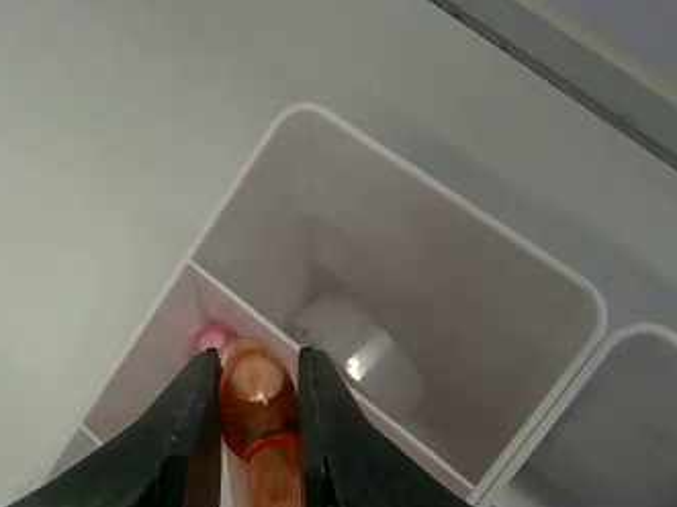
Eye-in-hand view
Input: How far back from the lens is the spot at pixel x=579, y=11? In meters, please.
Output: Its depth is about 0.381m.
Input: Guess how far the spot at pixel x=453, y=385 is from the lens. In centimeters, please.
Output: It's 26.4cm away.
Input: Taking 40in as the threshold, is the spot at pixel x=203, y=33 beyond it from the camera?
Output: No
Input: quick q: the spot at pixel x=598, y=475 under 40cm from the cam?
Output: Yes
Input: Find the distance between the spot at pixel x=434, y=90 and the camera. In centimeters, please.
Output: Close to 37.4cm.
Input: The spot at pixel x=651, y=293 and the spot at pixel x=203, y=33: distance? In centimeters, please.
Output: About 23.7cm, straight-line.
